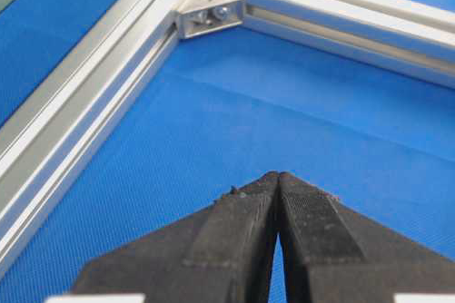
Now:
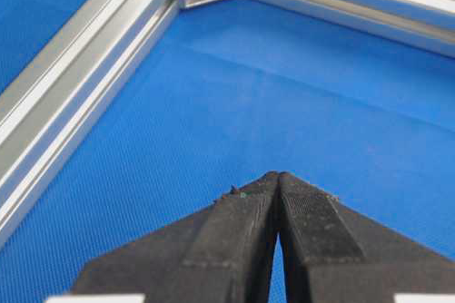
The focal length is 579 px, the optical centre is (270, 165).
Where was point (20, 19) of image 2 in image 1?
[23, 49]
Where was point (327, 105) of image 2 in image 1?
[323, 134]
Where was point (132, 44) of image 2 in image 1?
[132, 74]
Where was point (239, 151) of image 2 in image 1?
[237, 179]
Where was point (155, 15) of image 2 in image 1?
[156, 46]
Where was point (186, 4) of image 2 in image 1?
[186, 34]
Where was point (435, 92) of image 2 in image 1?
[429, 122]
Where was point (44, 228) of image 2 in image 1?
[44, 256]
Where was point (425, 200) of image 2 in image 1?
[420, 228]
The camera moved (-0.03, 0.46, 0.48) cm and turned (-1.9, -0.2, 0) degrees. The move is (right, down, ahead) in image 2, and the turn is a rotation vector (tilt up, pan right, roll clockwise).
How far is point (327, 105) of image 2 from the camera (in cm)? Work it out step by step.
In image 1: (323, 134)
Lens distortion: small
Corrected for the turn = (323, 134) rotated by (1.9, 0.2, 0) degrees = (325, 115)
Shift in y = 115 - 105 = 10 px
Pixels from centre = 115 - 165 = -50 px
Depth = (focal length * move down - pixels from centre * move ahead) / shift = (579 * 0.46 - (-50) * 0.48) / 10 = (266.34 - (-24)) / 10 = 290.34 / 10 = 29.0 cm
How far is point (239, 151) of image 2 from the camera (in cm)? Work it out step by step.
In image 1: (237, 179)
Lens distortion: small
Corrected for the turn = (237, 179) rotated by (1.9, 0.2, 0) degrees = (239, 160)
Shift in y = 160 - 151 = 9 px, too small to triangulate
Estimated depth ~ 27.0 cm
